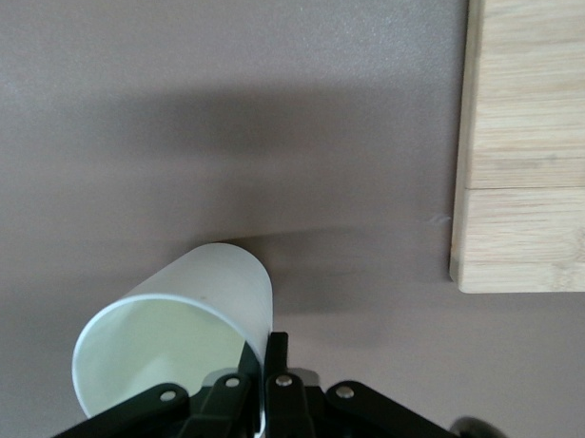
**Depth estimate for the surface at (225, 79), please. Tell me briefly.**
From the viewpoint of this photo, the surface at (225, 79) is 6.7 in away.

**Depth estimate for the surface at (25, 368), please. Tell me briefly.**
From the viewpoint of this photo, the surface at (25, 368) is 9.5 in away.

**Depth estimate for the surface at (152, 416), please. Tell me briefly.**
From the viewpoint of this photo, the surface at (152, 416) is 3.9 in away.

